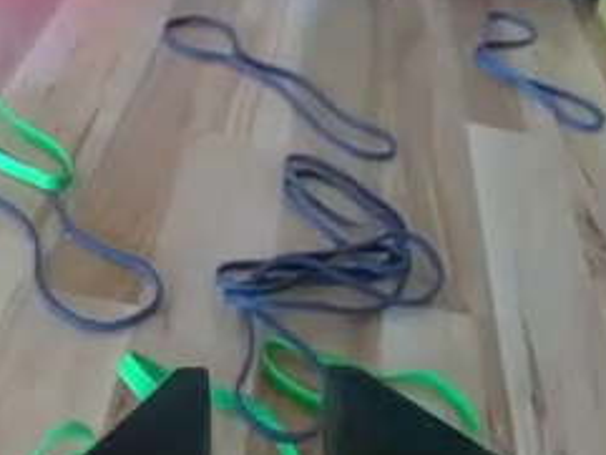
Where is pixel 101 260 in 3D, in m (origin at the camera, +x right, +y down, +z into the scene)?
(-0.075, 0.012, 0.295)

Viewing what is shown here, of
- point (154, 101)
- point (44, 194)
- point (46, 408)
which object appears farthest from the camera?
point (154, 101)

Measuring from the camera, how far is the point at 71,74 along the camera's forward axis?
0.387 m

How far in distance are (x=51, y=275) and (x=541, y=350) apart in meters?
0.181

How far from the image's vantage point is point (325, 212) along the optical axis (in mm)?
346

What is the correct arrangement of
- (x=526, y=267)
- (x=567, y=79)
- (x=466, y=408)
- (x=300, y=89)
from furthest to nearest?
(x=567, y=79), (x=300, y=89), (x=526, y=267), (x=466, y=408)

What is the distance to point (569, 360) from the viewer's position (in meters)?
0.310

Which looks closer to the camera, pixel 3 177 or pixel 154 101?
pixel 3 177

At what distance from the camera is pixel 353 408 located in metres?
0.091

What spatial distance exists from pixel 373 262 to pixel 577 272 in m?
0.088

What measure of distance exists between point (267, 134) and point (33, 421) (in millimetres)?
189

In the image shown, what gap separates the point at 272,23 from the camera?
0.470 m

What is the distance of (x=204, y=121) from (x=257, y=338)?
135 mm

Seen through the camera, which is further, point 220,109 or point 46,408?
point 220,109

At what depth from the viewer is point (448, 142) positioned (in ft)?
1.348

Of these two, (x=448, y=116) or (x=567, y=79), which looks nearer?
(x=448, y=116)

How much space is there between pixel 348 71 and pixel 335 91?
0.025 meters

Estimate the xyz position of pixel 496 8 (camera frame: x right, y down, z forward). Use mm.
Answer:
(122, -140, 550)

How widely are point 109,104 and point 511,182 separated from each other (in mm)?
190

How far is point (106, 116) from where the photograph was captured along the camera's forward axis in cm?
36.5

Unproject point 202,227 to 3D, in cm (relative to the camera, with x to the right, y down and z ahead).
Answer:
(-4.1, 0.0, 32.2)

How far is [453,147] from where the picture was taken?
1.338ft

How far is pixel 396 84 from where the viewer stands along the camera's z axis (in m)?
0.446
